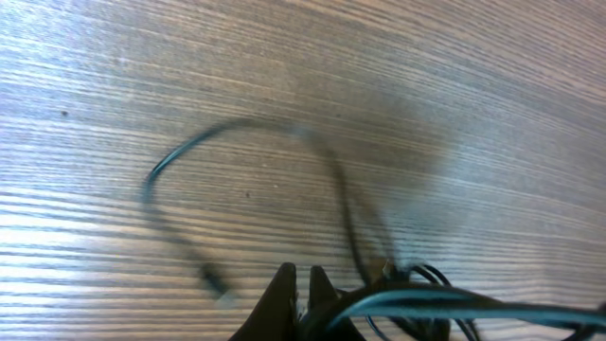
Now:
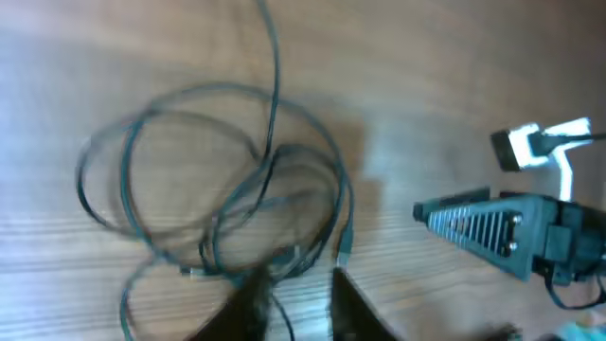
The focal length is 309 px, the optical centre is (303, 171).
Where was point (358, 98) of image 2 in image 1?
[421, 40]
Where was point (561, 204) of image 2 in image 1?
moved
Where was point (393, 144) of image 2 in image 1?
[468, 129]
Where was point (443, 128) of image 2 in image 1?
[567, 113]
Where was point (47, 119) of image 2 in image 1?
out of view
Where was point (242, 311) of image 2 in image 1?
on the gripper
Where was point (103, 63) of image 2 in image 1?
out of view
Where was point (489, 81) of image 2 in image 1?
out of view
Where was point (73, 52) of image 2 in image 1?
out of view
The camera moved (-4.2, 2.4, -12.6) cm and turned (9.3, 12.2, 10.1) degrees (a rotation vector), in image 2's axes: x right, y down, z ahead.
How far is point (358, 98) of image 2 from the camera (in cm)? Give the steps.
In image 1: (421, 40)
Lens distortion: small
Corrected for the turn = (421, 40) rotated by (-9.3, -12.2, -10.1) degrees = (329, 89)
Parallax in x = 329 - 358 = -29 px
Pixels from centre = 329 - 303 = 26 px
Depth = (focal length * move right - pixels from centre * move ahead) / parallax = (309 * (-4.2) - 26 * (-12.6)) / (-29) = (-1297.8 - (-327.6)) / (-29) = -970.2 / (-29) = 33.5 cm
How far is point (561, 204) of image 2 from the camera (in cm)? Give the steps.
In image 1: it moved, so can't triangulate
Depth by eye: about 22.9 cm
